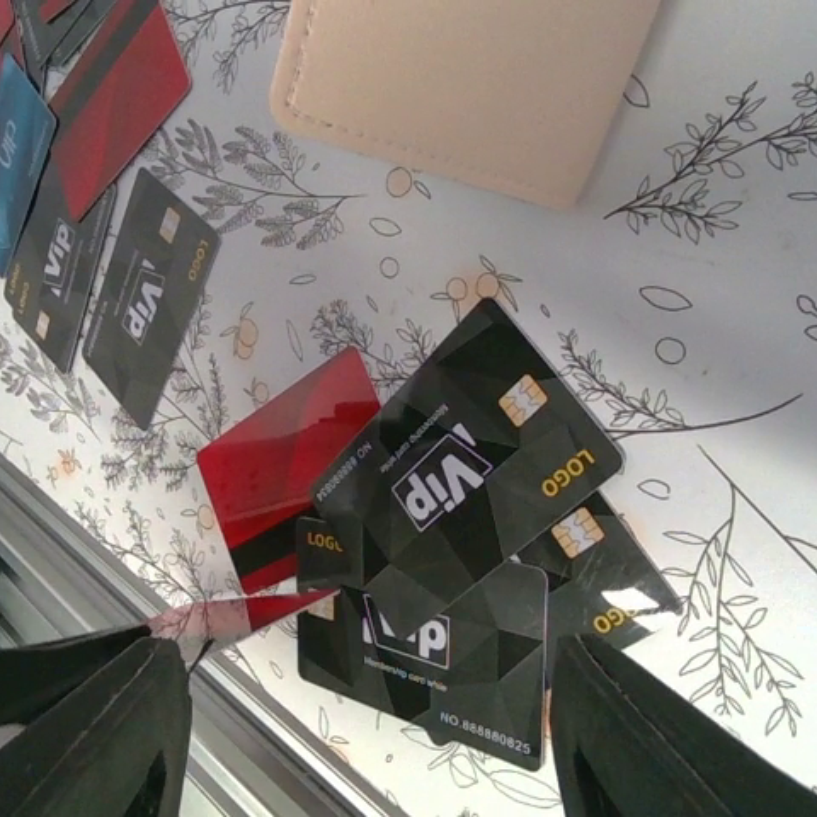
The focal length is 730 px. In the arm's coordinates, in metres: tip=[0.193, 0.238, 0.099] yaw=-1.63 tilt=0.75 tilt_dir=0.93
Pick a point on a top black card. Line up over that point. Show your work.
Top black card: pixel (484, 451)
Where the gripper would land: (632, 542)
Offset right in the image: about -0.038 m
Offset up in the image: about 0.019 m
Image right, in the arm's axes = (cos(yaw), sin(yaw)) = (cos(-1.63), sin(-1.63)) = (-0.059, -0.998)
Image up, in the arm's axes = (-sin(yaw), cos(yaw)) = (0.998, -0.059)
Move = offset right * image right + offset up * image up = -0.038 * (-0.059, -0.998) + 0.019 * (0.998, -0.059) = (0.021, 0.037) m
Target = tip + move = (0.193, 0.238) + (0.021, 0.037) = (0.214, 0.275) m
Length of the move = sqrt(0.021^2 + 0.037^2) = 0.043 m
Lined up already (within 0.02 m)? 0.043 >= 0.02, so no
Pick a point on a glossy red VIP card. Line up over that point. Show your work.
Glossy red VIP card: pixel (262, 463)
Where the gripper would land: (632, 542)
Offset right in the image: about -0.121 m
Offset up in the image: about 0.010 m
Image right, in the arm's axes = (cos(yaw), sin(yaw)) = (cos(-1.63), sin(-1.63)) = (-0.059, -0.998)
Image up, in the arm's axes = (-sin(yaw), cos(yaw)) = (0.998, -0.059)
Move = offset right * image right + offset up * image up = -0.121 * (-0.059, -0.998) + 0.010 * (0.998, -0.059) = (0.017, 0.120) m
Target = tip + move = (0.193, 0.238) + (0.017, 0.120) = (0.210, 0.358) m
Length of the move = sqrt(0.017^2 + 0.120^2) = 0.121 m
Lined up already (within 0.02 m)? 0.121 >= 0.02, so no
